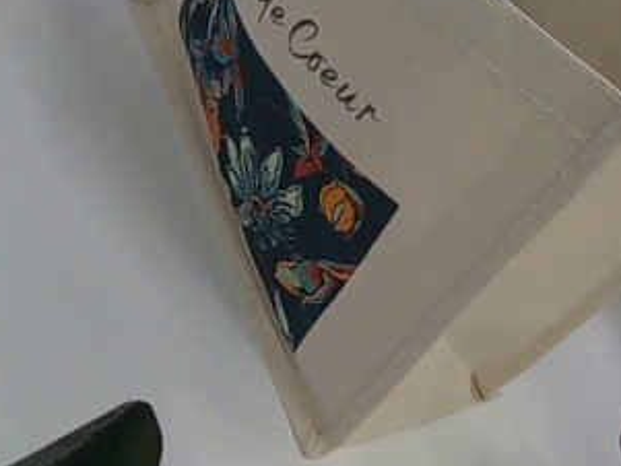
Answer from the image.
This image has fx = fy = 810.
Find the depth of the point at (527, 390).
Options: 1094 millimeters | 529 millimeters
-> 529 millimeters
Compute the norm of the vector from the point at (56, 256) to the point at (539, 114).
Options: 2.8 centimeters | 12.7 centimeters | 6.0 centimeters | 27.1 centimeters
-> 27.1 centimeters
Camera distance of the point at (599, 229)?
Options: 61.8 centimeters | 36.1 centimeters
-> 36.1 centimeters
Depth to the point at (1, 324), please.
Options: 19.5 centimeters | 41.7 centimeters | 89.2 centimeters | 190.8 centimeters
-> 41.7 centimeters
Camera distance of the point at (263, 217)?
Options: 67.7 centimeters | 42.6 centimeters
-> 42.6 centimeters
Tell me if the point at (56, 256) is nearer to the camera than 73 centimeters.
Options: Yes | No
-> Yes
